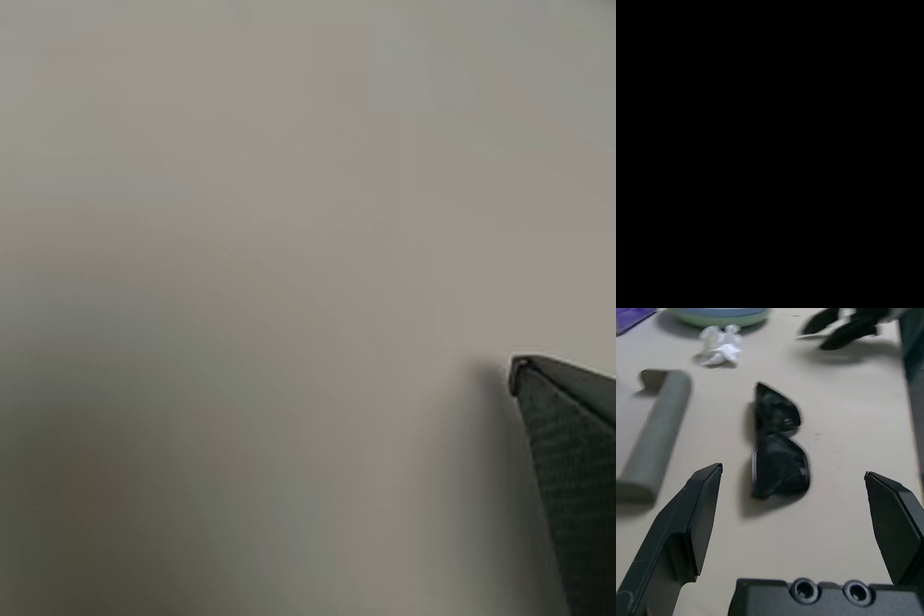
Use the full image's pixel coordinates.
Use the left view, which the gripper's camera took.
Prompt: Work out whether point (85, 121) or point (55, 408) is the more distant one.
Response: It would be point (85, 121).

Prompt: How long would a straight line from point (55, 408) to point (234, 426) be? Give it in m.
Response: ~0.029 meters

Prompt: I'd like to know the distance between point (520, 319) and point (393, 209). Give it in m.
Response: Straight line: 0.029 meters.

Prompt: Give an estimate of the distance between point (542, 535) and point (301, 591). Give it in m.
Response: I get 0.035 meters.

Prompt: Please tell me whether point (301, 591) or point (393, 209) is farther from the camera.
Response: point (393, 209)

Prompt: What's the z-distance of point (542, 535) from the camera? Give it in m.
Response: Point (542, 535) sits about 0.153 meters away.

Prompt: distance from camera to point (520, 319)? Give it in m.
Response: Looks like 0.171 meters.

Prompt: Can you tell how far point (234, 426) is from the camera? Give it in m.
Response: About 0.162 meters.

